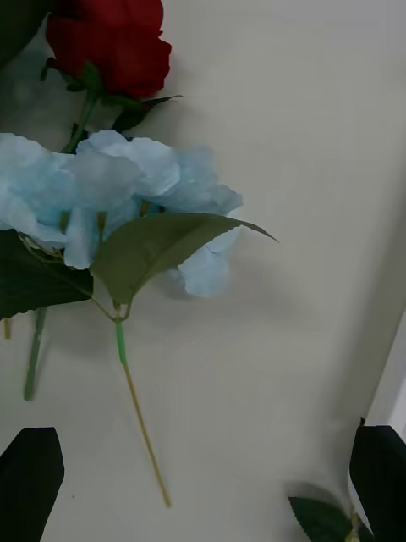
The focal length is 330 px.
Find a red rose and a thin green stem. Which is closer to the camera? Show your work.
Red rose: pixel (127, 47), depth ≈ 20.4 cm
Thin green stem: pixel (156, 463), depth ≈ 27.6 cm
Comparison: 20.4 < 27.6
Answer: red rose
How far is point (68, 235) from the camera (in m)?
0.159
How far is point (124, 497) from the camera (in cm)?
28.0
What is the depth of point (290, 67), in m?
0.248
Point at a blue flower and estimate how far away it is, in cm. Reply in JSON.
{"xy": [34, 190], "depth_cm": 15.6}
